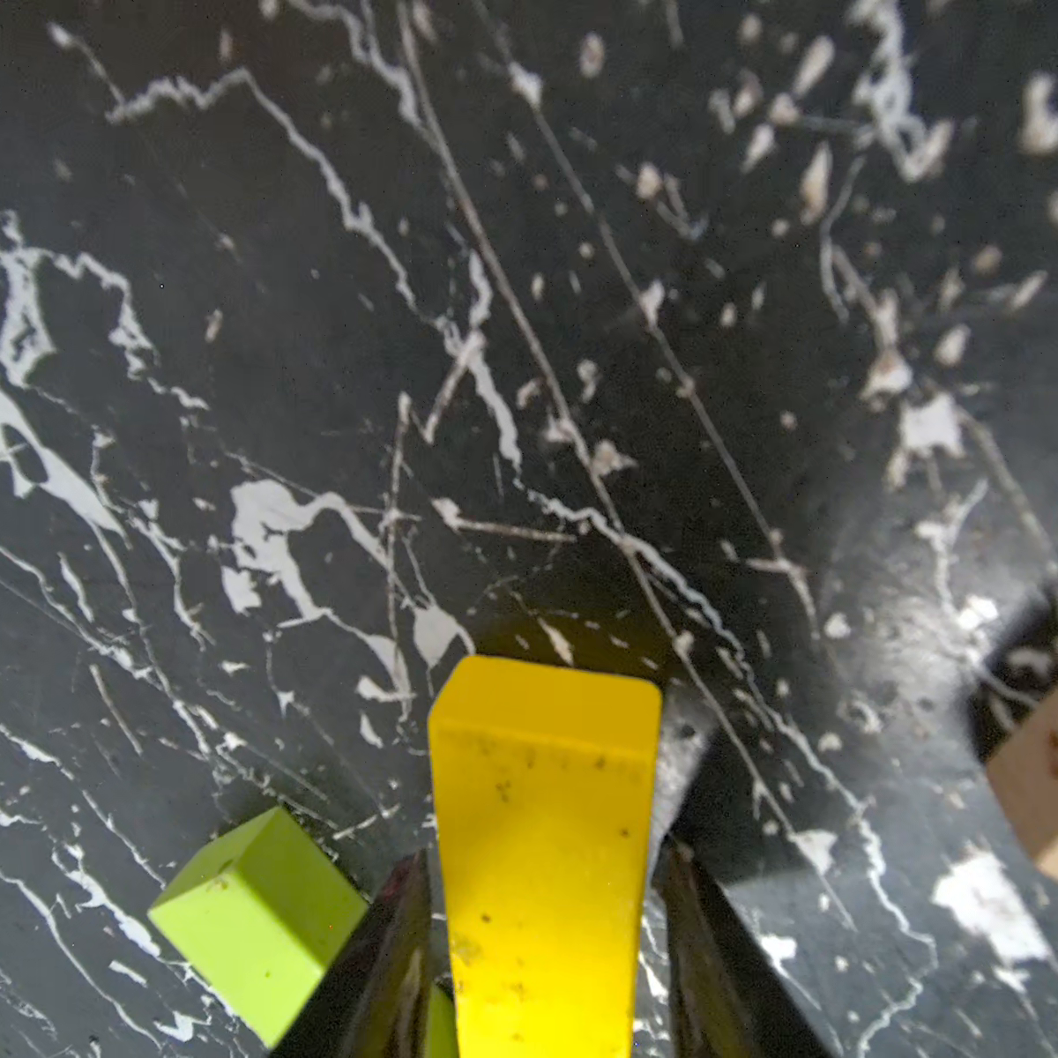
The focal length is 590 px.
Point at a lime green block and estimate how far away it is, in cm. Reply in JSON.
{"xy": [261, 909], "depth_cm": 10.3}
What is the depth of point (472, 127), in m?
0.065
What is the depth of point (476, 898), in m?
0.086
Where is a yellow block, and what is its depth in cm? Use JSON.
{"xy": [543, 740], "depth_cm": 7.3}
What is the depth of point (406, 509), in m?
0.084
